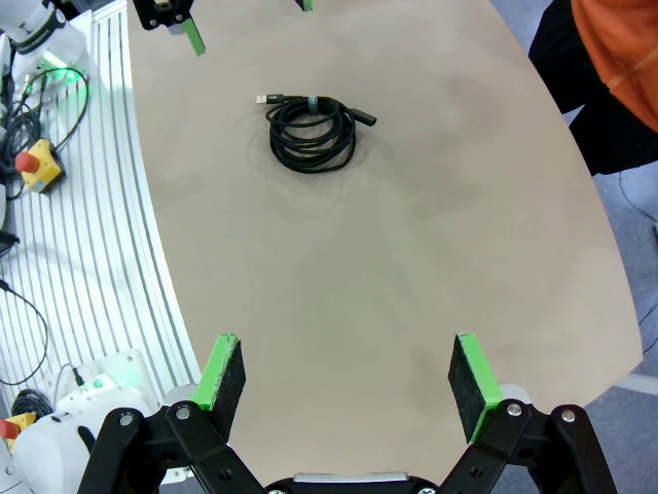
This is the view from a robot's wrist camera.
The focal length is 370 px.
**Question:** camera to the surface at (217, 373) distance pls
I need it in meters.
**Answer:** 0.116 meters

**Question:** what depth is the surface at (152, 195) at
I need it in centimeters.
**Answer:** 44.7 centimeters

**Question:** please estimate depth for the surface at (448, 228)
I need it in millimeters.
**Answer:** 440 millimeters

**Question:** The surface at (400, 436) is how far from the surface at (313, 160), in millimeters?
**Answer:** 345 millimeters

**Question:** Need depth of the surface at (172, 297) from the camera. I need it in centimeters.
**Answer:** 57.3 centimeters

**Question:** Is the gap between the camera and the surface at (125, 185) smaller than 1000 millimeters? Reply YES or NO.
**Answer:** YES

